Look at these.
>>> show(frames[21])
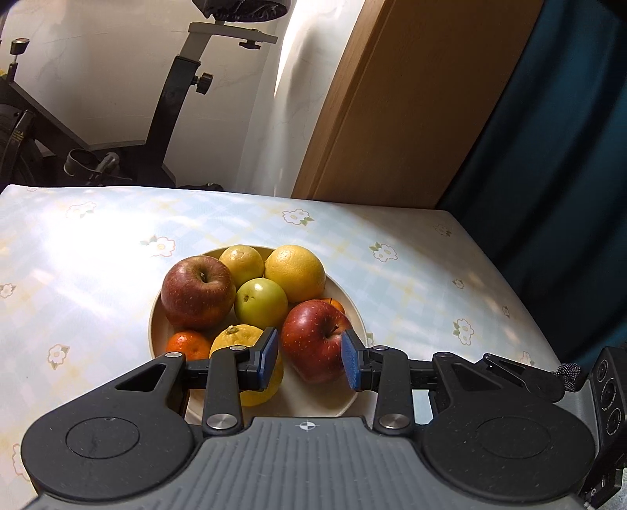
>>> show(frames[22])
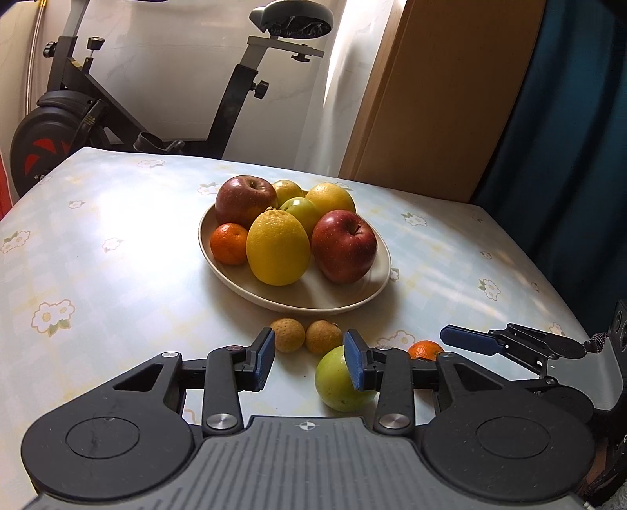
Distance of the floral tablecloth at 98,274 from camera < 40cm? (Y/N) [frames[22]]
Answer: Y
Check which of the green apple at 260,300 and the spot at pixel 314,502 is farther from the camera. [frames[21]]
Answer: the green apple at 260,300
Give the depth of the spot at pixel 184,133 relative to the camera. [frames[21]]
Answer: roughly 85.8cm
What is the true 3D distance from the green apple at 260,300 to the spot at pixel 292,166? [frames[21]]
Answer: roughly 40.1cm
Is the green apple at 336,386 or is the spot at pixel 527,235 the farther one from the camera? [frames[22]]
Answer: the spot at pixel 527,235
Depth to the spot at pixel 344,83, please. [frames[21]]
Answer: roughly 36.7cm
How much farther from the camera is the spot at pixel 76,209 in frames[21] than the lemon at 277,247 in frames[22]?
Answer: 6.2cm
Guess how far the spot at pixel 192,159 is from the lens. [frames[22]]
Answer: roughly 43.5cm
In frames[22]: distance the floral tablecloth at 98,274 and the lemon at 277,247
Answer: roughly 17.1cm
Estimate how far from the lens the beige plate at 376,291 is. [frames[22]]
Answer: roughly 25.6cm
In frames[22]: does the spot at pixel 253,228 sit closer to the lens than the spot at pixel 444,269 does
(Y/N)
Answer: Y
